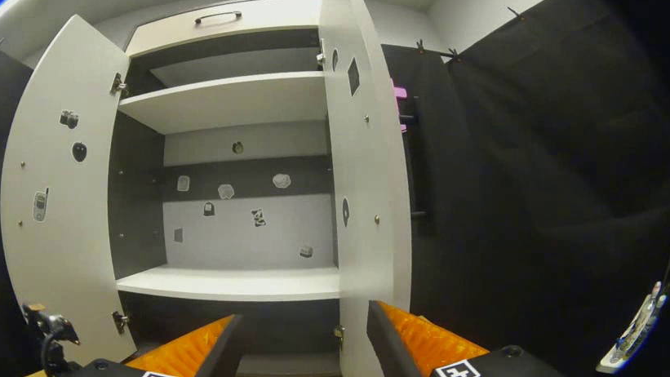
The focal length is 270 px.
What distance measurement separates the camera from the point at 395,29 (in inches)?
62.18

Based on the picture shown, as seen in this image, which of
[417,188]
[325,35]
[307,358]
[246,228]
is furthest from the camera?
[417,188]

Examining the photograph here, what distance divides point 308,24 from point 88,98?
50.3 cm

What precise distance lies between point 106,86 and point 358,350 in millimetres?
742

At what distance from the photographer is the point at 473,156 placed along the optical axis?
1.073m

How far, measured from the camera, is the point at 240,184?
79.2 centimetres

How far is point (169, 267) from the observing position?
2.101 ft

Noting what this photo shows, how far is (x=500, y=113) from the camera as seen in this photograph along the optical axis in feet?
3.117

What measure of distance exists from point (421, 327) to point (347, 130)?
11.62 inches

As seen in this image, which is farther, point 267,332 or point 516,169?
point 516,169

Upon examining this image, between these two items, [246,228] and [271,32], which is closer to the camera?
[271,32]

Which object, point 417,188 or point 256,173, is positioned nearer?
point 256,173

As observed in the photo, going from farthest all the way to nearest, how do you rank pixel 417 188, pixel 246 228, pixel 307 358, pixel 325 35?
pixel 417 188 > pixel 246 228 > pixel 307 358 > pixel 325 35

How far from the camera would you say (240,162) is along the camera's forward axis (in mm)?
797

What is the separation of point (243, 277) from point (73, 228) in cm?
42.5

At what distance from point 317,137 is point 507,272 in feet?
3.310

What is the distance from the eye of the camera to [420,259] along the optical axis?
0.981 metres

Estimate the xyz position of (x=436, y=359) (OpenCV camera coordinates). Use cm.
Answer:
(4.5, 7.7, 7.9)

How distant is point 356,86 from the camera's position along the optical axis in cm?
27.8

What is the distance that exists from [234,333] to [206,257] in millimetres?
742

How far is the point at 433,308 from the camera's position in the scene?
0.976 m

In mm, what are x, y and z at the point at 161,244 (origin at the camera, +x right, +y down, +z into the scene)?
(-531, 194, 657)

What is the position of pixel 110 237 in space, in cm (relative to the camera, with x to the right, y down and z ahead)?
(-48.1, 11.6, 40.1)
